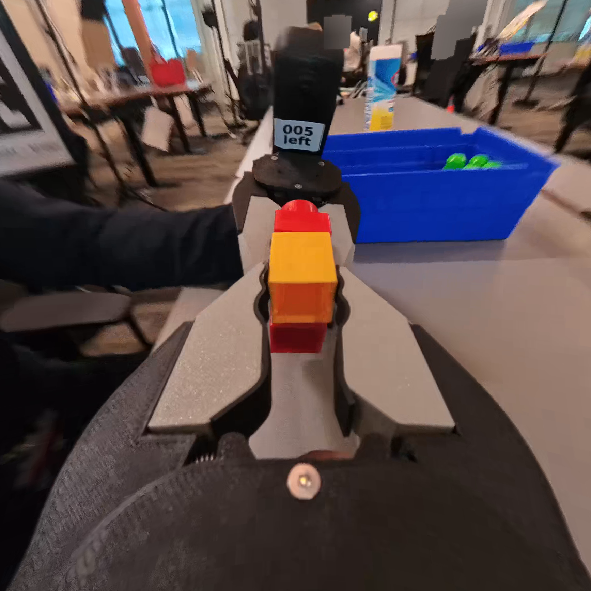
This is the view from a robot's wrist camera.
farther target (point (218,161), point (106,187)): point (218,161)
point (98,502) camera depth: 2.0 inches
excess range of point (193,276) relative to point (244,368): 10.7 inches
camera depth of point (176,61): 133.5 inches
dist point (218,161) to point (106,187): 50.7 inches
estimated depth of point (16,250): 13.2 inches
